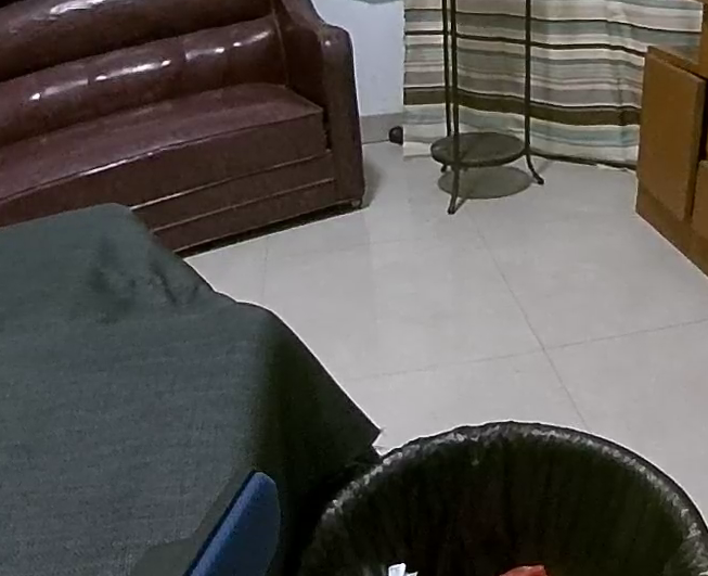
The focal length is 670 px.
Input: please estimate depth for the brown leather sofa at pixel <60, 93>
Measure in m. Digits only.
Output: 1.90
Input: please estimate depth for the black liner at pixel <667, 527>
Measure in m. Digits only.
Output: 0.33
Input: please estimate depth for the metal plant stand at pixel <483, 28>
Measure in m. Digits only.
Output: 1.98
Input: please estimate depth for the spot at <638, 370>
Measure in m. Digits only.
Output: 1.18
